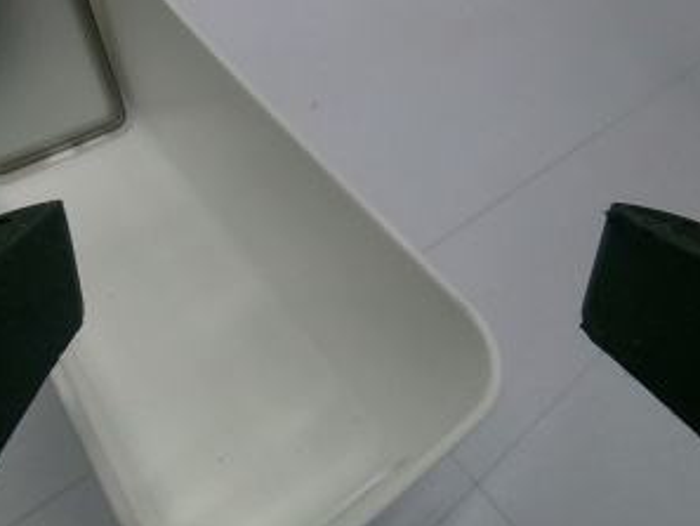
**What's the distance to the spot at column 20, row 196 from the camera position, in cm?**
23.4

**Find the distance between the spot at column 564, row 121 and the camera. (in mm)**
358

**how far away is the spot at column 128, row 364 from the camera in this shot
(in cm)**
20.1

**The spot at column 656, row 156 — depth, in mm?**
355

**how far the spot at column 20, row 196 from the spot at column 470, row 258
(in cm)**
22.8

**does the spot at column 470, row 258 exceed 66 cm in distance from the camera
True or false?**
false

